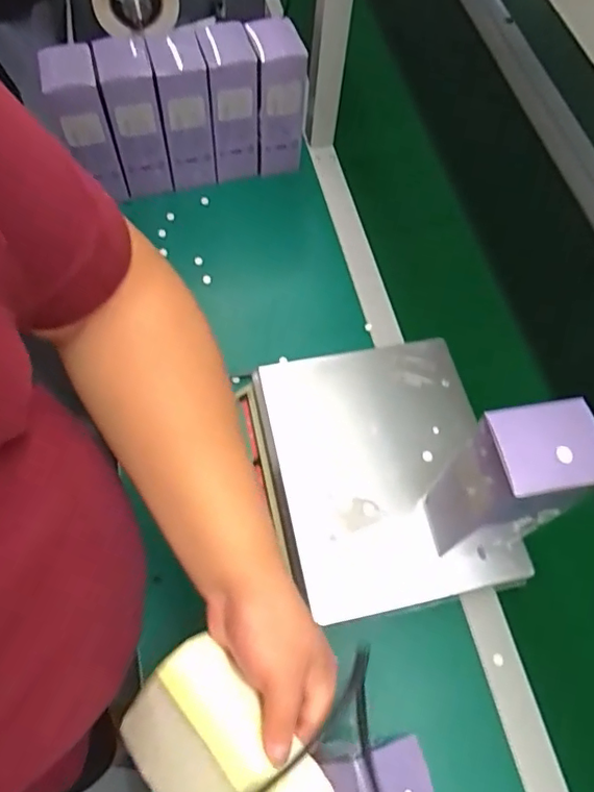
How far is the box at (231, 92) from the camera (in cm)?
87.5
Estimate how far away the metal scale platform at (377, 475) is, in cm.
62.6
